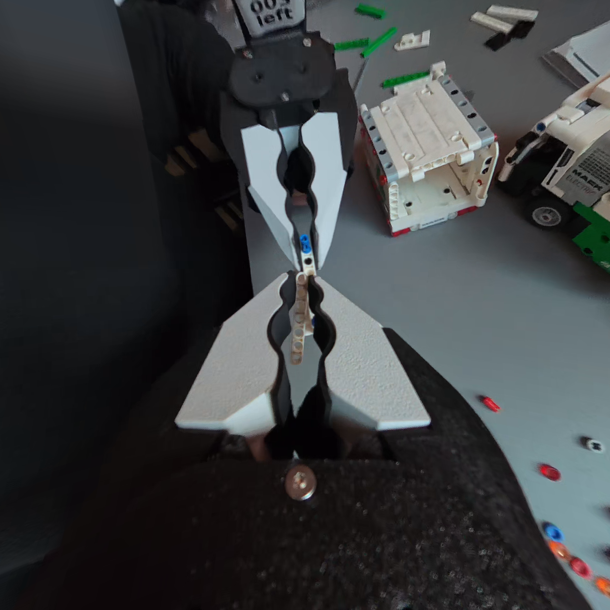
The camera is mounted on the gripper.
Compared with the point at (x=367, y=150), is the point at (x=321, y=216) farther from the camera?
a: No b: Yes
a
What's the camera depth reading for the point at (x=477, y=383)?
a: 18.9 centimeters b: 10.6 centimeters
a
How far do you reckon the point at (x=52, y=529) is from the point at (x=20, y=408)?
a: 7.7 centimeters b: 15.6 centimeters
a
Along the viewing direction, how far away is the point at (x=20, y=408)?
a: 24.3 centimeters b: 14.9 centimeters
b
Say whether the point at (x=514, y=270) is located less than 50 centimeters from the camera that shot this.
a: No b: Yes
b
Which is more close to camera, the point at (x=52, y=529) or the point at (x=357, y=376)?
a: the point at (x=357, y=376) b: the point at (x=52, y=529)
a
